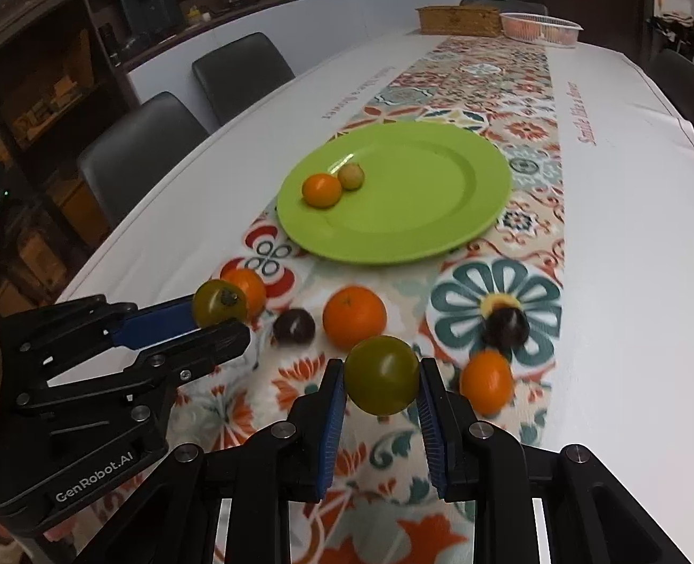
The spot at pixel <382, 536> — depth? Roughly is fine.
5 in

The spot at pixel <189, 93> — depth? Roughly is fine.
36 in

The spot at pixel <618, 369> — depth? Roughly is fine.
6 in

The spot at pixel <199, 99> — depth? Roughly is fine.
37 in

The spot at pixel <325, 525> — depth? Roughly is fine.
6 in

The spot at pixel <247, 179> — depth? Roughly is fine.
16 in

